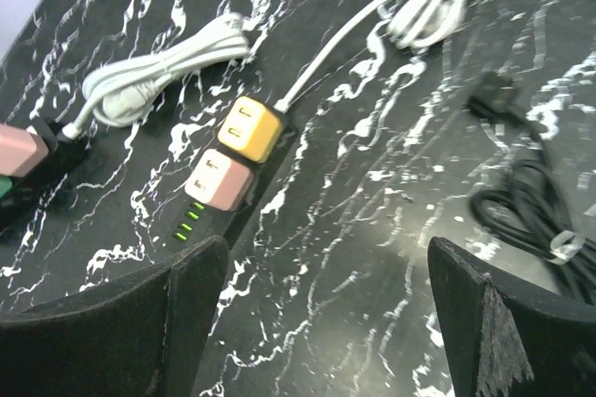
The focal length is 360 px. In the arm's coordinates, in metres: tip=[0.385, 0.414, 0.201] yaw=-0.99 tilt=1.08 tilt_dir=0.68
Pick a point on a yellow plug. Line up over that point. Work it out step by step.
Yellow plug: pixel (252, 127)
Where the gripper would land: (368, 260)
Error right in the picture ≈ -0.080 m
Error up in the picture ≈ 0.099 m
Picture right, in the arm's axes = (cos(yaw), sin(yaw)) = (cos(-0.99), sin(-0.99)) = (0.549, -0.836)
Picture up, in the arm's axes = (-sin(yaw), cos(yaw)) = (0.836, 0.549)
Move = error right × picture right + error up × picture up = -0.080 × (0.549, -0.836) + 0.099 × (0.836, 0.549) = (0.039, 0.121) m
New position = tip + move = (0.385, 0.414) + (0.039, 0.121) = (0.424, 0.535) m
Distance to move = √(0.039² + 0.121²) = 0.127 m
Lined up to begin with (within 0.02 m)? 0.127 ≥ 0.02, so no
